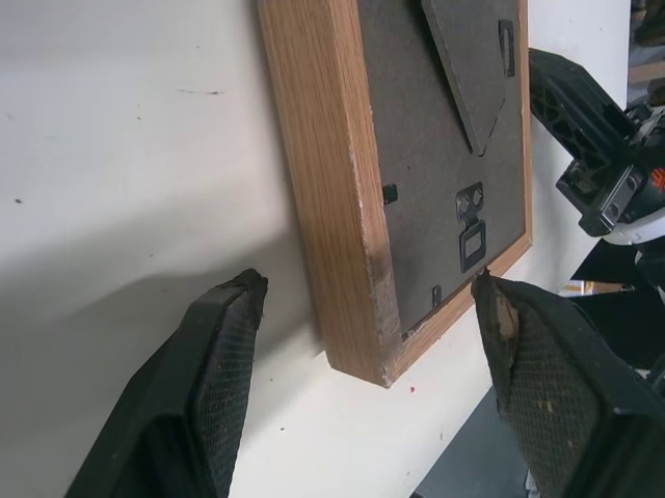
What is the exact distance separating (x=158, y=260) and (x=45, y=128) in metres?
0.034

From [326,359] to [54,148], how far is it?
0.310 feet

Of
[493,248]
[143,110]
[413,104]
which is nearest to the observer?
[143,110]

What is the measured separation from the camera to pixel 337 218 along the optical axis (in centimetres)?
10.5

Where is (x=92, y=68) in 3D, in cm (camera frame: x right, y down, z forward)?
(-4.6, -3.6, 7.9)

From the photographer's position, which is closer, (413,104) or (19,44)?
(19,44)

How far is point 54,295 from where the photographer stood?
0.079 metres

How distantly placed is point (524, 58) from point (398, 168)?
0.116 m

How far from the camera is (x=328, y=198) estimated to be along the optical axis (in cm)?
10.5

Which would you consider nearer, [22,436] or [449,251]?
[22,436]

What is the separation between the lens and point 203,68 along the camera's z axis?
9.5 cm

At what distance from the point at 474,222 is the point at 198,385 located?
0.126 metres

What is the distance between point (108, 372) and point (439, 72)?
4.83 inches

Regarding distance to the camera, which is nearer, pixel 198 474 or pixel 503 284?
pixel 198 474

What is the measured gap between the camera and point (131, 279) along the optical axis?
0.291ft

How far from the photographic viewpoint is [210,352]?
0.068m

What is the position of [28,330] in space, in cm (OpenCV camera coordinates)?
(-5.7, 1.5, 7.6)

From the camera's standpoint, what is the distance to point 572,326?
0.235 feet

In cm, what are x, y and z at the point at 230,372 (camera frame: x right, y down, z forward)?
(-1.9, 2.3, 7.6)

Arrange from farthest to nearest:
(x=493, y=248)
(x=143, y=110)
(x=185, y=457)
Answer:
(x=493, y=248) > (x=143, y=110) > (x=185, y=457)

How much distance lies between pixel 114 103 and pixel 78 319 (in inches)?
1.75

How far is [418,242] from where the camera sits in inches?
4.94

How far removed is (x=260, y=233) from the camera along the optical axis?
11.1 cm
